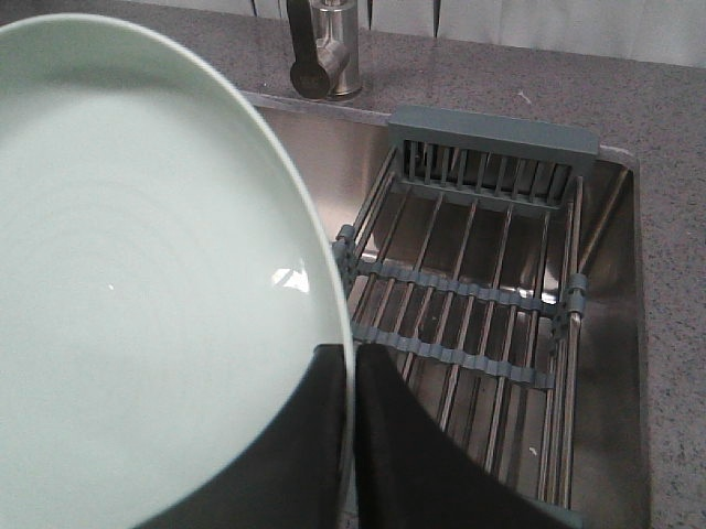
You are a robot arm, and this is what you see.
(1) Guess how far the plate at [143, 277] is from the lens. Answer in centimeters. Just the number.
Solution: 15.8
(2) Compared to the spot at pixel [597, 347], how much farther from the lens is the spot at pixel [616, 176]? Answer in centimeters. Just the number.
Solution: 11.5
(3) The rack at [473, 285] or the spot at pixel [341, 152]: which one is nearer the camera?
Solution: rack at [473, 285]
